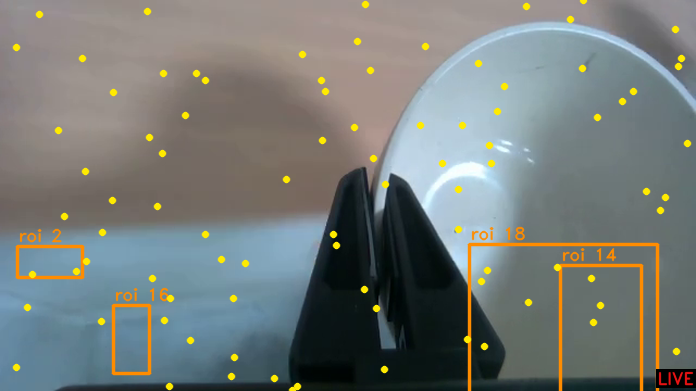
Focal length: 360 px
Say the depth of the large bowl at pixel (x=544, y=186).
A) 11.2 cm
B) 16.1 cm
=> B) 16.1 cm
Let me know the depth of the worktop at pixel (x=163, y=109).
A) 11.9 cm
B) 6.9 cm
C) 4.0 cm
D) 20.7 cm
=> D) 20.7 cm
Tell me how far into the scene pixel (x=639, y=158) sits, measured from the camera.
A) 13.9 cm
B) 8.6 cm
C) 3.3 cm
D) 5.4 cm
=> A) 13.9 cm
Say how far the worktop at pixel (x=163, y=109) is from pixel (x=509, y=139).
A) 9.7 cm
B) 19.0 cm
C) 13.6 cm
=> B) 19.0 cm
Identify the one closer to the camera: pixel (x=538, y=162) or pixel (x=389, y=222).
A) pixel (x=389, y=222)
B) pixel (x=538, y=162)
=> A) pixel (x=389, y=222)
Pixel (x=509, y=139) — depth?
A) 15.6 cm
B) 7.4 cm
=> A) 15.6 cm
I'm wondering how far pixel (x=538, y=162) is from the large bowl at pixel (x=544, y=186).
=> 1.1 cm
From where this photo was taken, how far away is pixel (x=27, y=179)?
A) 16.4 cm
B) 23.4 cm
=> A) 16.4 cm
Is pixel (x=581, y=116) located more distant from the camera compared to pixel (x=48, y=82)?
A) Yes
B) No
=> B) No
